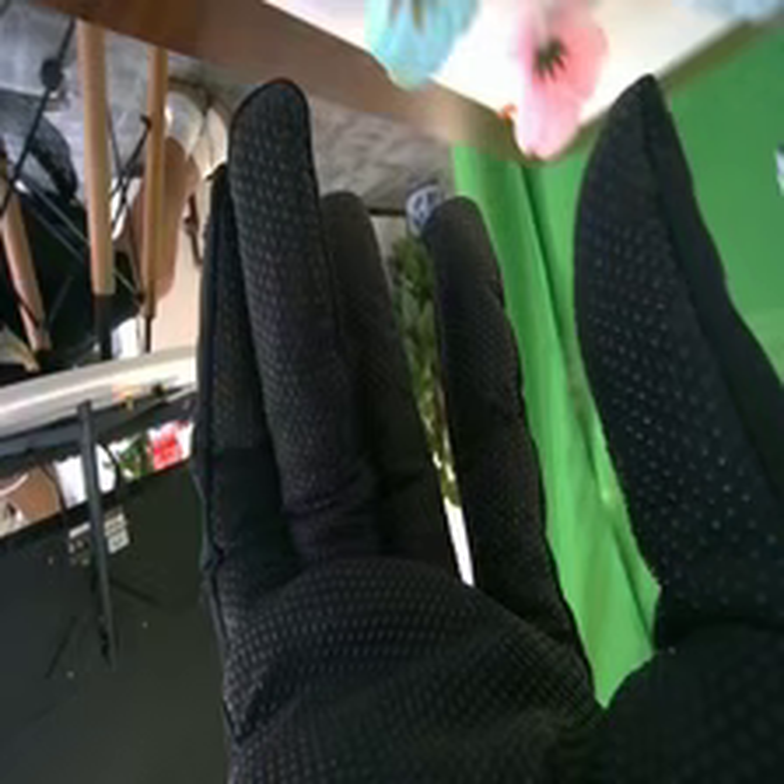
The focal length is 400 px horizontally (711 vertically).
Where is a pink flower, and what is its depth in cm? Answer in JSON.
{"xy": [561, 50], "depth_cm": 17.0}
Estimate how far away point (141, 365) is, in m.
0.598
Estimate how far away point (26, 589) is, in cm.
54.1
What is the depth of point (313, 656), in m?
0.074
